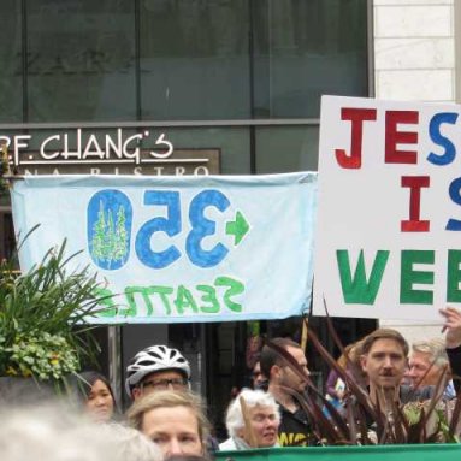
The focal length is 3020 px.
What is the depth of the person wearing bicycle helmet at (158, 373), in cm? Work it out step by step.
Edge pixels: (125, 373), (190, 373)
True size ≈ 27.3 cm
Apparent size = 190 - 125 = 65 px
Depth = focal length × true size / apparent size = 3020 × 27.3 / 65 = 1268.4 cm
